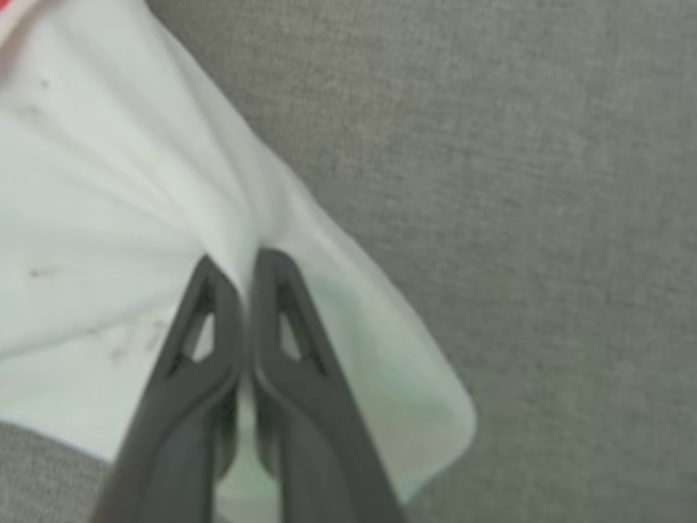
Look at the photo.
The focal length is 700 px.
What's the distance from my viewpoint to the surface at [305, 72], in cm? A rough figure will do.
Its depth is about 18 cm.
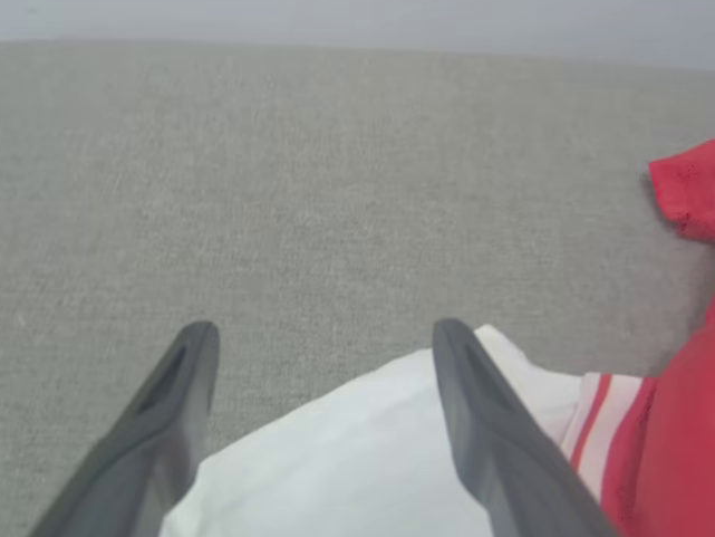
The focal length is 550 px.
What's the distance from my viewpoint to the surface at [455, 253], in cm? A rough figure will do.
Its depth is about 24 cm.
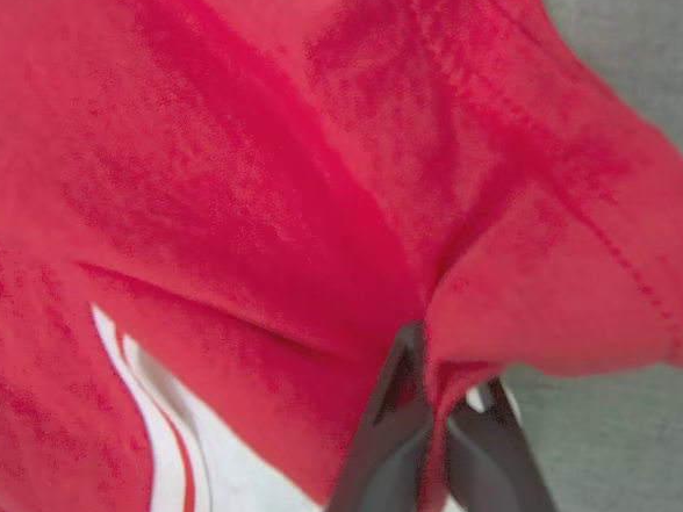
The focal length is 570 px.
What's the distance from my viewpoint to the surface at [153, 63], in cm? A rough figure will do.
Its depth is about 13 cm.
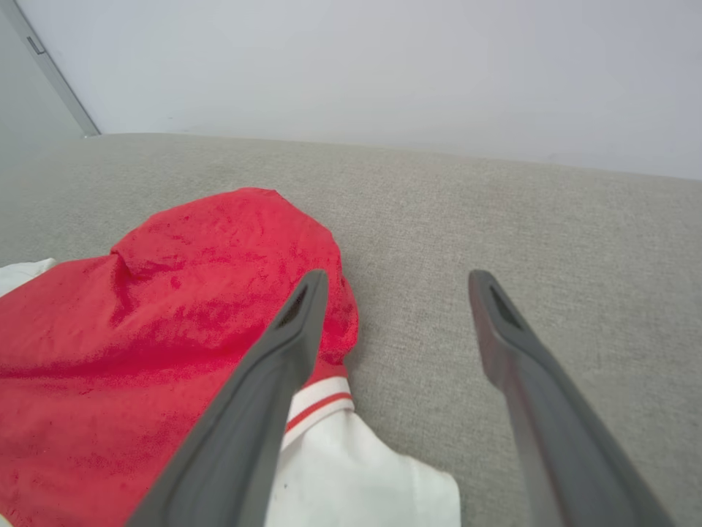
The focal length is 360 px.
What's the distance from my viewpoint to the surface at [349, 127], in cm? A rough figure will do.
Its depth is about 63 cm.
